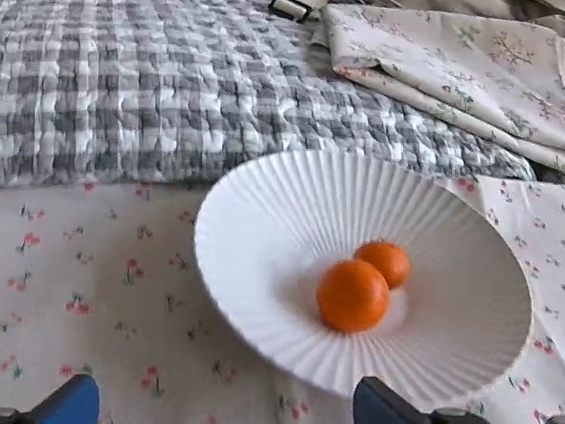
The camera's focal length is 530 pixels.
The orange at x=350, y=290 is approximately 4.0 cm in width.
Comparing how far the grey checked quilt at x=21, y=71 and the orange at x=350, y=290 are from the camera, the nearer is the orange.
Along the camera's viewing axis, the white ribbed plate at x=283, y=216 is 34.8 cm out.
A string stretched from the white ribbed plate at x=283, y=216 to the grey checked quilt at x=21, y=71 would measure 22.8 cm.
